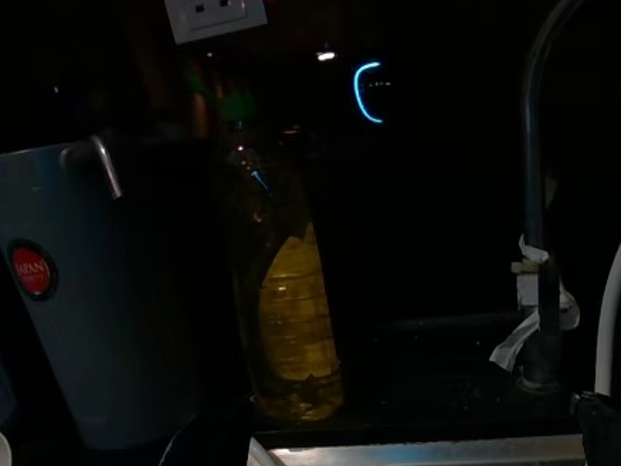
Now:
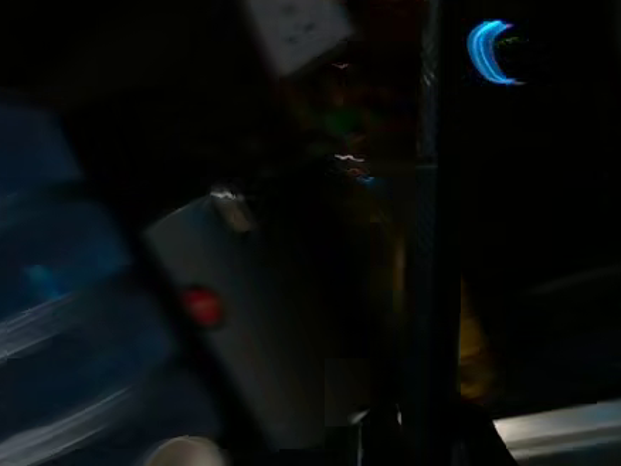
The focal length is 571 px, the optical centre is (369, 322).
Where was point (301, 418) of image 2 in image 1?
[124, 417]
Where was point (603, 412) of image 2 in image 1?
[443, 452]
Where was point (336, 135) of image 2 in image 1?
[230, 121]
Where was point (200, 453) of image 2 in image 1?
out of view
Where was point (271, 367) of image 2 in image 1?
[101, 355]
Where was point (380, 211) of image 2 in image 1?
[261, 212]
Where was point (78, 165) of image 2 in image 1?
out of view
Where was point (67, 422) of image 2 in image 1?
out of view
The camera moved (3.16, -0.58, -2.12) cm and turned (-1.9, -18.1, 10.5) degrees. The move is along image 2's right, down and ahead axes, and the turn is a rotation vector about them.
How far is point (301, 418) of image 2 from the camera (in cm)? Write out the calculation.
Match in image 1: (124, 417)
Lens distortion: small
Without the rotation = (124, 417) rotated by (1.9, 18.1, -10.5) degrees = (335, 415)
Parallax in x = 335 - 301 = 34 px
Pixels from centre = 335 - 369 = -34 px
Depth = (focal length × move right - pixels from centre × move ahead) / parallax = (571 × 3.16 - (-34) × (-2.12)) / 34 = (1804.36 - 72.08) / 34 = 1732.28 / 34 = 50.9 cm
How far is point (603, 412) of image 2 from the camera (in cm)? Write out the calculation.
Match in image 1: (443, 452)
Lens distortion: small
Without the rotation = (443, 452) rotated by (1.9, 18.1, -10.5) degrees = (663, 410)
Parallax in x = 663 - 603 = 60 px
Pixels from centre = 663 - 369 = 294 px
Depth = (focal length × move right - pixels from centre × move ahead) / parallax = (571 × 3.16 - 294 × (-2.12)) / 60 = (1804.36 - (-623.28)) / 60 = 2427.64 / 60 = 40.5 cm
